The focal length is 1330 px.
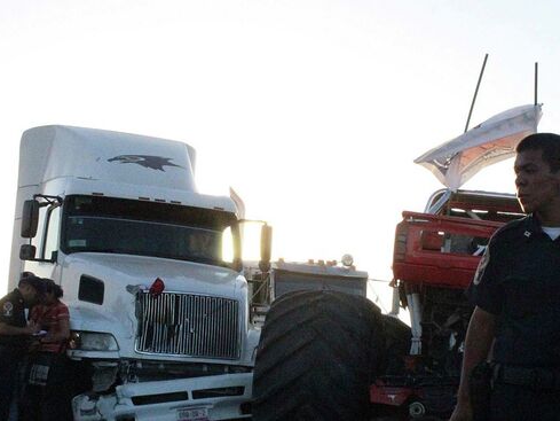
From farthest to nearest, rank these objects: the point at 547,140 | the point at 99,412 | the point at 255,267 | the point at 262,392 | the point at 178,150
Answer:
1. the point at 255,267
2. the point at 178,150
3. the point at 99,412
4. the point at 262,392
5. the point at 547,140

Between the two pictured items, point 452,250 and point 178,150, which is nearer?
point 452,250

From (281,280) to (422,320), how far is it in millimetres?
11234

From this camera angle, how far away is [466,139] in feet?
46.6

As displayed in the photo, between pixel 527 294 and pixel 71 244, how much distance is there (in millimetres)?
9623

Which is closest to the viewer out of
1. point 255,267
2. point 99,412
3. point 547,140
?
point 547,140

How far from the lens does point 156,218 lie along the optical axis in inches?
579

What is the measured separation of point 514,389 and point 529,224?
69cm

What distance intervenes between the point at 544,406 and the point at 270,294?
15.8 m

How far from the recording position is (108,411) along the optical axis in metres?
12.3

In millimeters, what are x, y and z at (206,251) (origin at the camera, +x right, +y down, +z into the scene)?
(-814, 458, 14796)

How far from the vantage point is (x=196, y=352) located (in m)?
13.2

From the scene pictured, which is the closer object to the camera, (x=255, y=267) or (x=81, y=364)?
(x=81, y=364)

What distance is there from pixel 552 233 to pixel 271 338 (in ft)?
17.4

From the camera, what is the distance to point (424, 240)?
426 inches

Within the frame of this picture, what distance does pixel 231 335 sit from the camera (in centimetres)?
1340

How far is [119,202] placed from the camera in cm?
1466

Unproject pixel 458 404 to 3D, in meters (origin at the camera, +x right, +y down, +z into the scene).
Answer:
(0.74, 0.80, 5.50)

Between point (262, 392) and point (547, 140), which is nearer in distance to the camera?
point (547, 140)

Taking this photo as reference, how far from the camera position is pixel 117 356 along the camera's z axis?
12.9 metres

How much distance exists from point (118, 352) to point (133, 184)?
2693 millimetres

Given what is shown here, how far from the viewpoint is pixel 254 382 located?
1052 centimetres

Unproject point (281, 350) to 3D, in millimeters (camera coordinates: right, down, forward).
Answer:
(9, 1095, 10446)
